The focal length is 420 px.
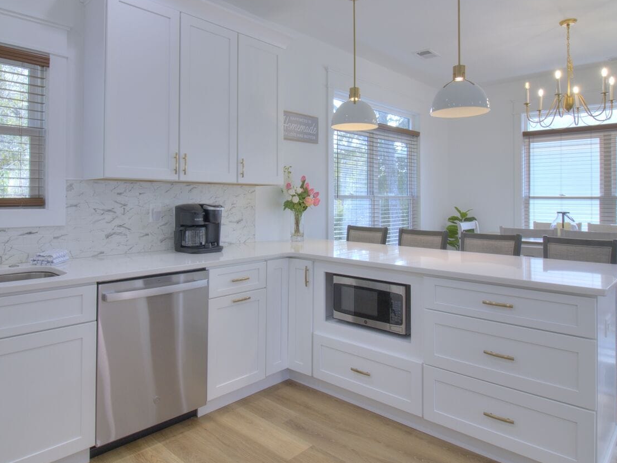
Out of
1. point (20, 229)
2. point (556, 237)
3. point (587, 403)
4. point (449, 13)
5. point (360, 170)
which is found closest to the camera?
point (587, 403)

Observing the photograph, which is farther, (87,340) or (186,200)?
(186,200)

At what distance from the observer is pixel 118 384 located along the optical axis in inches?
82.2

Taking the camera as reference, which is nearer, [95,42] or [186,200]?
[95,42]

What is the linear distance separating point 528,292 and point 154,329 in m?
1.84

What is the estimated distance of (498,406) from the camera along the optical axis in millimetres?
2128

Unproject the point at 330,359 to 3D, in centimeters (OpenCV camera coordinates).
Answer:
(13, 82, 279)

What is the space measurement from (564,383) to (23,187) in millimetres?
2898

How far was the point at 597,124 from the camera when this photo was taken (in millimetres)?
5213

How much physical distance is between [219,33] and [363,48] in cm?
199

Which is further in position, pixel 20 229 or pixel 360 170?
pixel 360 170

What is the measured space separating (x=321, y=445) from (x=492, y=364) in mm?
967

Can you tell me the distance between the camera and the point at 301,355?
294cm

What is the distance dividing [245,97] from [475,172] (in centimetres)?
417

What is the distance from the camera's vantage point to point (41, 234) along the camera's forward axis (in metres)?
2.33

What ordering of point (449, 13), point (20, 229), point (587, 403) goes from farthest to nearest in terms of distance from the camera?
point (449, 13) > point (20, 229) > point (587, 403)

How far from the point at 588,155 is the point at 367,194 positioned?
2.88 metres

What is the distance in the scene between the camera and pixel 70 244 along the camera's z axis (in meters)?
2.45

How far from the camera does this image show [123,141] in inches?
92.3

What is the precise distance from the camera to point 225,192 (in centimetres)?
330

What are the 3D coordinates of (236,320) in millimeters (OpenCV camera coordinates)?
(-454, 543, 2622)

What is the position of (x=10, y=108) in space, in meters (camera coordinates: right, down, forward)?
(-1.67, -0.69, 2.23)

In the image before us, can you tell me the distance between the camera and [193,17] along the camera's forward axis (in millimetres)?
2614
